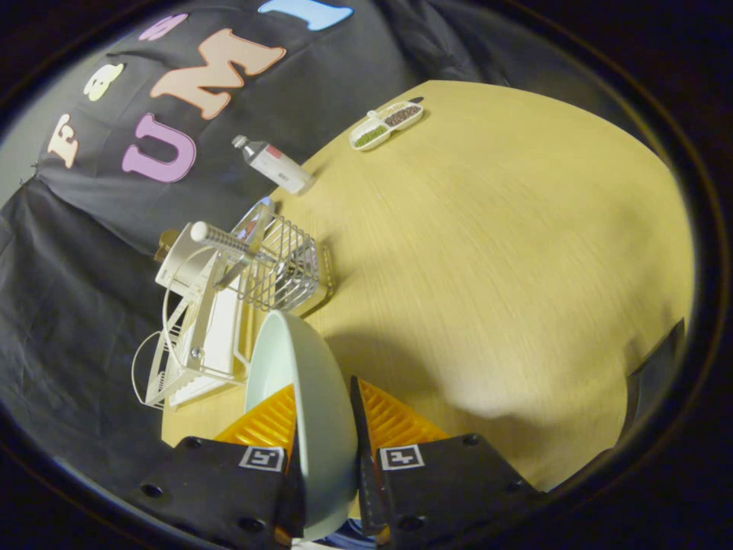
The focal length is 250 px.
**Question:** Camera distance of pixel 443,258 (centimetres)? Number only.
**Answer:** 18.6

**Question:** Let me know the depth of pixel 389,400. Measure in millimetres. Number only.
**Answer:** 109

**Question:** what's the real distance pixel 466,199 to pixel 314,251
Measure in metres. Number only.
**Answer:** 0.162

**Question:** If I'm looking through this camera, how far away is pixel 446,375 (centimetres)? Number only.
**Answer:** 13.7

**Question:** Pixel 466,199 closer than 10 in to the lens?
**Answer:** yes

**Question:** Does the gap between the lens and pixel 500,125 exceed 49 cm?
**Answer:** no

